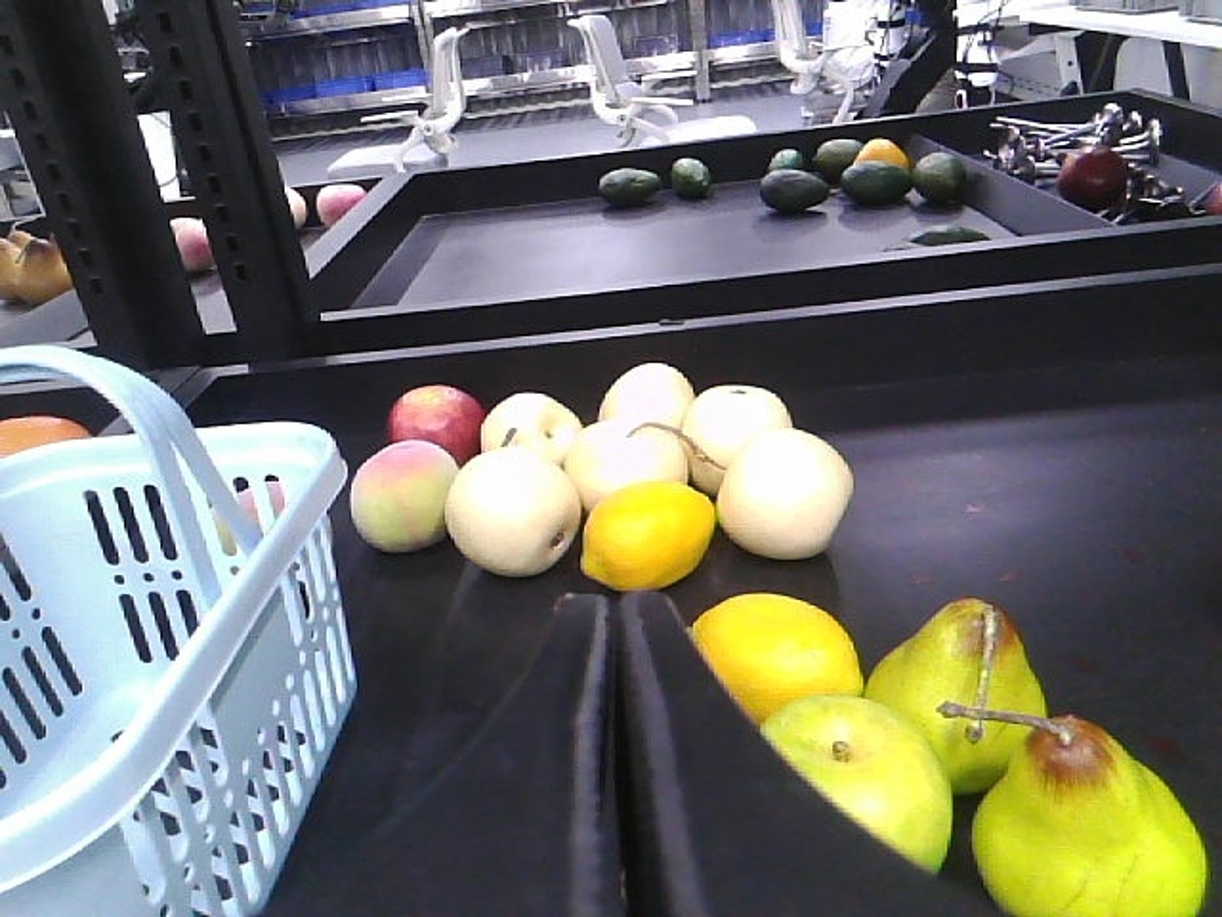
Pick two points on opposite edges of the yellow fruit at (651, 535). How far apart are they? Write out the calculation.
Real size ≈ 7.9 cm
Endpoints: (583, 535), (711, 535)
Size in the image = 711 - 583 = 128 px
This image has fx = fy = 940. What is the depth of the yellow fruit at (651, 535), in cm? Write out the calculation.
Distance from the camera = focal length × real size / size in the image = 940 × 7.9 / 128 = 58.0 cm
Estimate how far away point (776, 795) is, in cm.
7.4
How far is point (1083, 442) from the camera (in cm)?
68.4
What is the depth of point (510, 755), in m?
0.08
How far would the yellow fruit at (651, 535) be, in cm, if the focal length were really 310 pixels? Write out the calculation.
Distance from the camera = focal length × real size / size in the image = 310 × 7.9 / 128 = 19.1 cm
